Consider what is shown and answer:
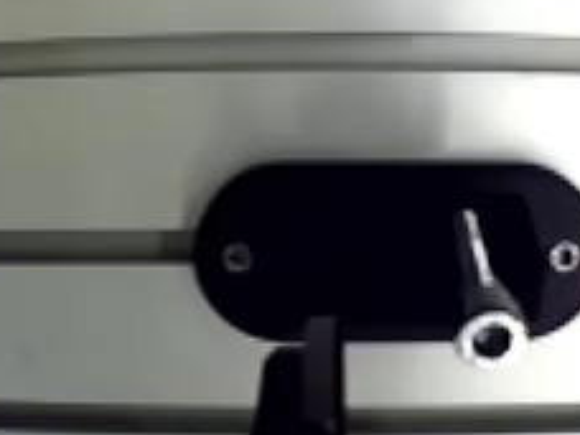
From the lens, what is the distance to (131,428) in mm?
271

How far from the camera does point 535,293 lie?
242 mm

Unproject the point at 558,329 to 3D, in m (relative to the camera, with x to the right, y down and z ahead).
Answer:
(0.069, 0.029, 0.244)

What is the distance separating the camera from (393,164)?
24.5 centimetres

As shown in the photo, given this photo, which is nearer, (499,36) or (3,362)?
(499,36)

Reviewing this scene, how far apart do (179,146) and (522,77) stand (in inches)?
3.49

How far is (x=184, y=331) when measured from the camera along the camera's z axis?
0.26 meters

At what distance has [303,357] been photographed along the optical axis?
0.16 meters

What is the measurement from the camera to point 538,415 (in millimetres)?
267

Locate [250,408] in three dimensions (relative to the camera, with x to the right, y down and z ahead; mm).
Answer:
(-11, 53, 269)

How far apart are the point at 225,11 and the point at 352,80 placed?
36 mm

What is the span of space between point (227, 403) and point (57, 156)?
8.1 cm

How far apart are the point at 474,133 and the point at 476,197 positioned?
0.66 inches

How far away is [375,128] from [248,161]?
33 millimetres

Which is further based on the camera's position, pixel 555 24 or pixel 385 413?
pixel 385 413

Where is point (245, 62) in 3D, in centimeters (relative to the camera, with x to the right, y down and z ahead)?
(-1.1, -4.0, 24.8)

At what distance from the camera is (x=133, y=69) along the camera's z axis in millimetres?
247

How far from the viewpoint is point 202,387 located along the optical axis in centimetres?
26.3

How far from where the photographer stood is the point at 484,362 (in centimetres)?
20.1

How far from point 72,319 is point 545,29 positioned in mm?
146
